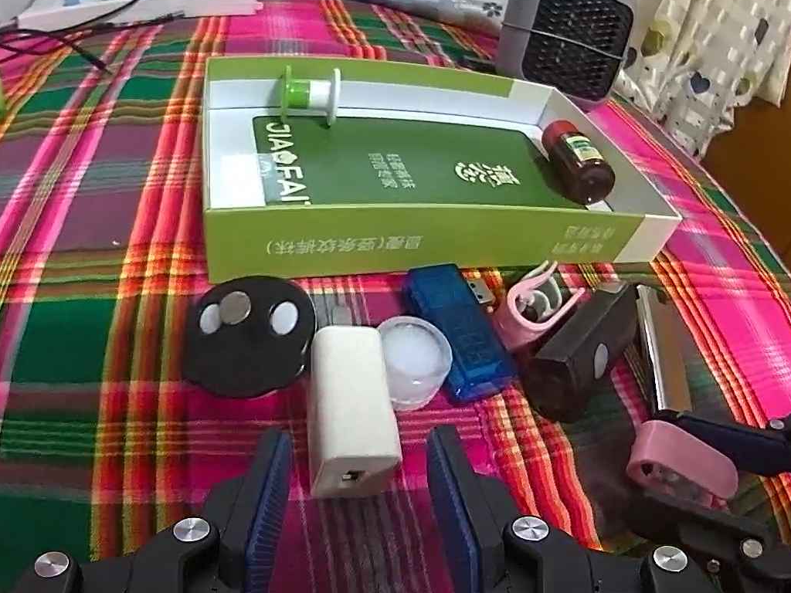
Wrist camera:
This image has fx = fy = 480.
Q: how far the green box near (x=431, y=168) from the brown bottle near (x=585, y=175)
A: That's roughly 0.089 m.
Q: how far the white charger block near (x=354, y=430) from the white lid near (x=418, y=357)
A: That's roughly 0.044 m.
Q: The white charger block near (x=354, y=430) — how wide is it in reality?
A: roughly 0.021 m
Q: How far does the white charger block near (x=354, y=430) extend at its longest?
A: About 0.047 m, I think.
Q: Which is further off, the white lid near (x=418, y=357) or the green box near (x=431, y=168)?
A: The green box is deeper.
